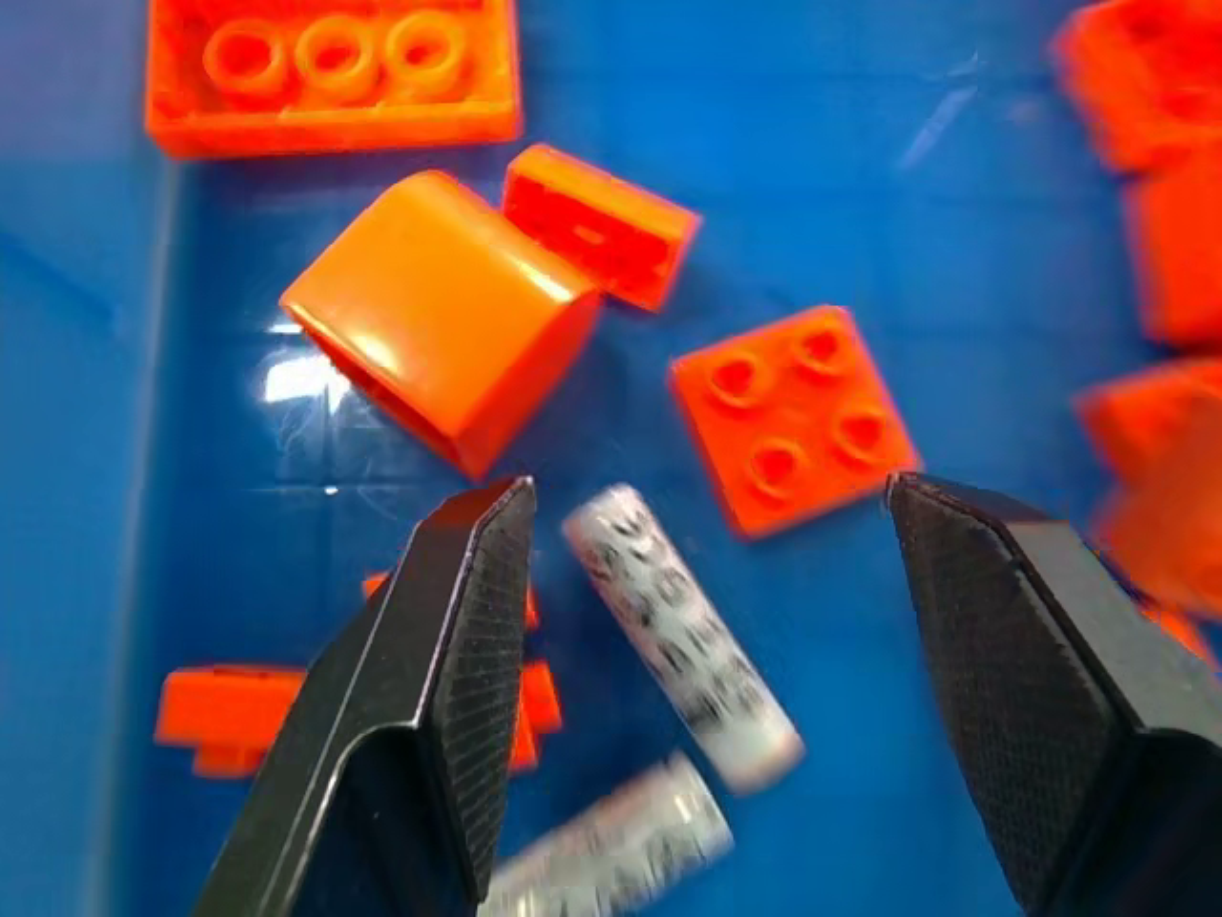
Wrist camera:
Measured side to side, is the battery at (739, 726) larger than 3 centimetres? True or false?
False.
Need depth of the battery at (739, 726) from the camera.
0.114 metres.
